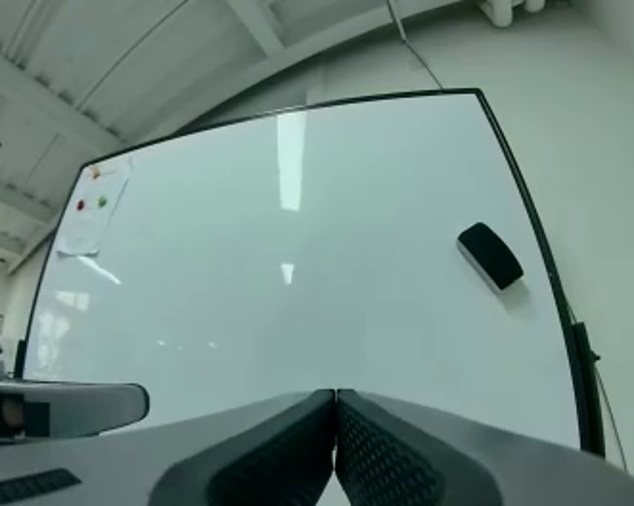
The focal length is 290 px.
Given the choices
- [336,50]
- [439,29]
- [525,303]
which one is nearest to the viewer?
[525,303]

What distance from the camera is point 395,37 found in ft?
4.543

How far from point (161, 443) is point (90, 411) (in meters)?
0.126

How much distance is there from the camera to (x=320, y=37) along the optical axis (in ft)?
4.454

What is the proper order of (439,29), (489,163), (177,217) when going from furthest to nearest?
(439,29) > (177,217) > (489,163)

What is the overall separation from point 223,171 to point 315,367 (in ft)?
1.550

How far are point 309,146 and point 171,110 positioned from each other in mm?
1930

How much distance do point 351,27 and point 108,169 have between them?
4.501ft

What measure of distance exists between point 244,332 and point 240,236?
0.187m

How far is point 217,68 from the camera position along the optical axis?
5.502 feet

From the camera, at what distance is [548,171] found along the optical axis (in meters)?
0.774

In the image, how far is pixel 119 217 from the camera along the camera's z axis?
662 millimetres

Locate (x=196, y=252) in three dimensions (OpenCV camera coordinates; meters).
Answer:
(-0.246, -0.001, 0.570)

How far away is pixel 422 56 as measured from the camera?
123.3 cm

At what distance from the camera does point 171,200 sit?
0.644m

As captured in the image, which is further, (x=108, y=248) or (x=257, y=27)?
(x=257, y=27)

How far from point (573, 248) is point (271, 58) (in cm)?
172.2

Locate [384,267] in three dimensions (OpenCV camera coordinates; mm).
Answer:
(113, 25, 480)

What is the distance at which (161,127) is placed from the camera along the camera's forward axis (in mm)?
2022

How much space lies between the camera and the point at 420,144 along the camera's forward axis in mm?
567

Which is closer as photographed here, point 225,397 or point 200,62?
point 225,397

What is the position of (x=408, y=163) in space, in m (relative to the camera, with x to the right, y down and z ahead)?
(0.186, -0.182, 0.554)

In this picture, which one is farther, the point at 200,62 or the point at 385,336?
the point at 200,62
